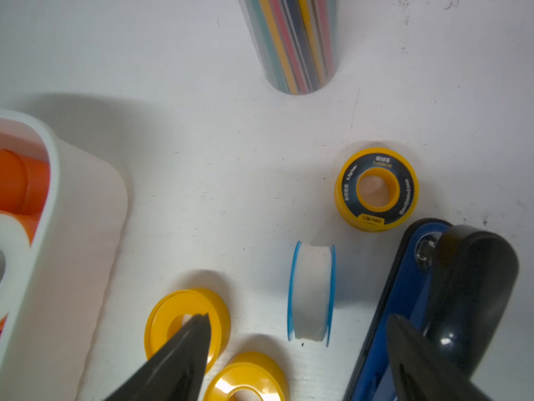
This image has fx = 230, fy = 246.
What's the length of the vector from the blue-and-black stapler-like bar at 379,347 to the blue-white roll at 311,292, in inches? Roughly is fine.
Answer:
3 inches
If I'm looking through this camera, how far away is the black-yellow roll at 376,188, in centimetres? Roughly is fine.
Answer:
17 centimetres
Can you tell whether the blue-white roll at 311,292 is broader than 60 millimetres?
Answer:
no
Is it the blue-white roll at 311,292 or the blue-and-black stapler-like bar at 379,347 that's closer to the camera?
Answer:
the blue-white roll
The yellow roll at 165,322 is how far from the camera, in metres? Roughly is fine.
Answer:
0.16 metres
